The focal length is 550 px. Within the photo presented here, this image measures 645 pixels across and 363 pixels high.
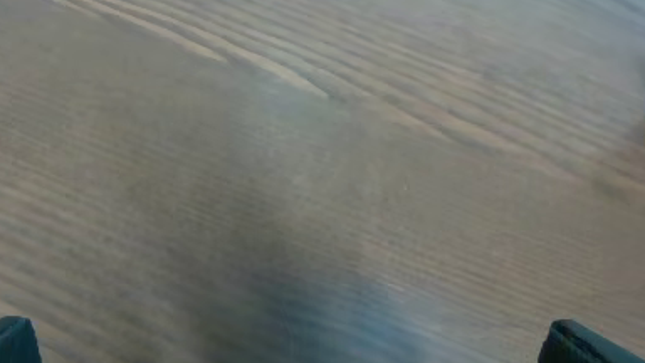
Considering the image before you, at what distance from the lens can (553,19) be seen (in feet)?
1.403

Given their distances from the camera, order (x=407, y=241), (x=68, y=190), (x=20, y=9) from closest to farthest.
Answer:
(x=68, y=190), (x=407, y=241), (x=20, y=9)

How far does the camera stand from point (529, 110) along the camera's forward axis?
0.352m

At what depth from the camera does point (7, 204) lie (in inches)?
8.81

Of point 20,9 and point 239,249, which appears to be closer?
point 239,249

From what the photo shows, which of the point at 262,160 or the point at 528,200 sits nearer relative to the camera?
the point at 262,160

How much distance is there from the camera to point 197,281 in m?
0.227

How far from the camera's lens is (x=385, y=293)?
0.812 ft

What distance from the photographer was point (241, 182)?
0.262m

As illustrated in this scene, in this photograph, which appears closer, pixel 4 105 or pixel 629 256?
pixel 4 105

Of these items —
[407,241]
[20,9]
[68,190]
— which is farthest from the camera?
[20,9]

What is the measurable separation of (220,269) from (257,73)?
12.5 cm

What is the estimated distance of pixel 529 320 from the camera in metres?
0.259

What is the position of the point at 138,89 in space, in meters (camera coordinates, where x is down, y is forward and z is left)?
(-0.048, 0.279, 0.097)

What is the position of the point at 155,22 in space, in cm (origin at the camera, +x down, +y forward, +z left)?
(-9.4, 31.3, 9.9)

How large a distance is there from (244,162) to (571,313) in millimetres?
172

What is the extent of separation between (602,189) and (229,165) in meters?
0.215

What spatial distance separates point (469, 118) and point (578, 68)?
0.120 m

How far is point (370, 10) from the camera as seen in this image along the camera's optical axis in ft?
1.225

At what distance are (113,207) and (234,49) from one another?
0.126 metres

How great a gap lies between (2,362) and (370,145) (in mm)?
232

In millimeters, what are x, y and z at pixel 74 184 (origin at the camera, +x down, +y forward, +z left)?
(1, 238, 111)

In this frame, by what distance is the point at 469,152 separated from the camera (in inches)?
12.37
